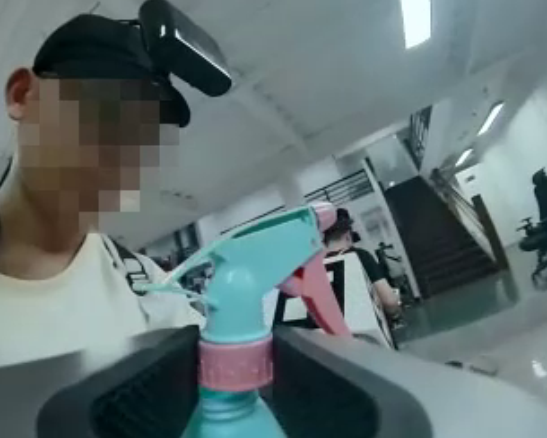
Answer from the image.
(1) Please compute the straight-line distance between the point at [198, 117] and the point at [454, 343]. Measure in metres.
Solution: 3.376
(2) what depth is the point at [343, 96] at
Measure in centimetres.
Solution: 273.1
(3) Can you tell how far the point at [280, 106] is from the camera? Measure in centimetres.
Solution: 258.8
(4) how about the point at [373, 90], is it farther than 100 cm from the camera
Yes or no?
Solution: yes
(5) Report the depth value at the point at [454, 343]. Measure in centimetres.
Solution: 245.6
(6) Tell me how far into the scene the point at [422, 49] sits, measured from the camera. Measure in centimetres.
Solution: 229.4
